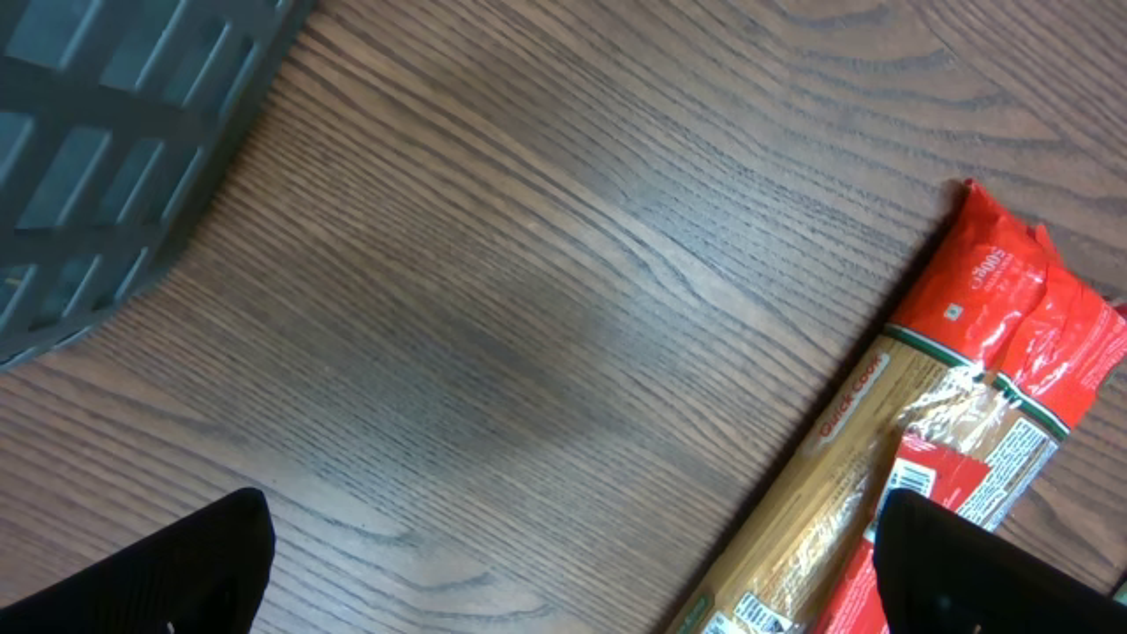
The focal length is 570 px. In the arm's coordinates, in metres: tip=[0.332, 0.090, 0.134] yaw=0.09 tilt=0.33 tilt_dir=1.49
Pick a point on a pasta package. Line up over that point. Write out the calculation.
Pasta package: pixel (999, 346)
Spot straight below the gripper: (542, 354)
Gap right in the image ≈ 0.166 m
Gap up in the image ≈ 0.010 m
Image right, in the arm's axes = (cos(yaw), sin(yaw)) = (cos(0.09), sin(0.09)) = (0.996, 0.090)
Image up, in the arm's axes = (-sin(yaw), cos(yaw)) = (-0.090, 0.996)
Move = gap right × image right + gap up × image up = 0.166 × (0.996, 0.090) + 0.010 × (-0.090, 0.996) = (0.164, 0.025) m
Target = tip + move = (0.332, 0.090) + (0.164, 0.025) = (0.496, 0.115) m
Distance to move = √(0.164² + 0.025²) = 0.166 m
Lined up before the move (within 0.02 m)? 0.166 ≥ 0.02, so no
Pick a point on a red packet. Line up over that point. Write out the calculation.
Red packet: pixel (937, 472)
Spot straight below the gripper: (542, 354)
Gap right in the image ≈ 0.142 m
Gap up in the image ≈ -0.036 m
Image right, in the arm's axes = (cos(yaw), sin(yaw)) = (cos(0.09), sin(0.09)) = (0.996, 0.090)
Image up, in the arm's axes = (-sin(yaw), cos(yaw)) = (-0.090, 0.996)
Move = gap right × image right + gap up × image up = 0.142 × (0.996, 0.090) + (-0.036) × (-0.090, 0.996) = (0.145, -0.023) m
Target = tip + move = (0.332, 0.090) + (0.145, -0.023) = (0.477, 0.067) m
Distance to move = √(0.145² + (-0.023)²) = 0.147 m
Lined up before the move (within 0.02 m)? 0.147 ≥ 0.02, so no
